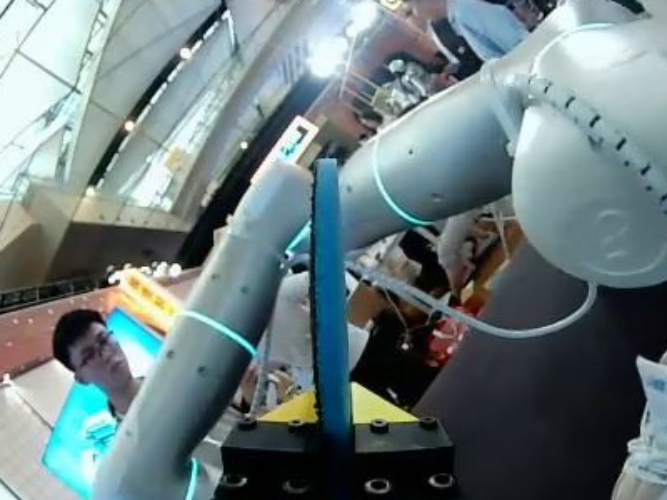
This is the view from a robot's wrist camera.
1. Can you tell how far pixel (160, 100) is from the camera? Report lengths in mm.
5136
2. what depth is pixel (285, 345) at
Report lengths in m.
1.558
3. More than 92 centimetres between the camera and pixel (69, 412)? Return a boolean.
True
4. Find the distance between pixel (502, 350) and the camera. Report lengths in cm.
70.0
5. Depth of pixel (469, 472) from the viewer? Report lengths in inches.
21.4
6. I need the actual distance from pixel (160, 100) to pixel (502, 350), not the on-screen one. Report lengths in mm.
6226
